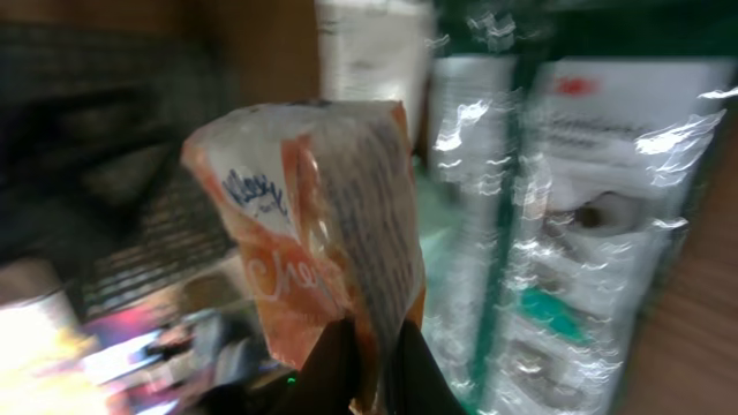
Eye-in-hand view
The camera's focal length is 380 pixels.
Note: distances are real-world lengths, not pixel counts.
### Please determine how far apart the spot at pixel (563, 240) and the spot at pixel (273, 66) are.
Around 35.9 cm.

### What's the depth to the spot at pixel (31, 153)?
Around 23.8 cm.

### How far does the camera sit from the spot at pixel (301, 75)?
Around 37.6 cm.

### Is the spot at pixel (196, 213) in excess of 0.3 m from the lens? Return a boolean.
True

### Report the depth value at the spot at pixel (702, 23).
Around 13.0 cm.

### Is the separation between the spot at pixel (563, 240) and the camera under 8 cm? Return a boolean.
False

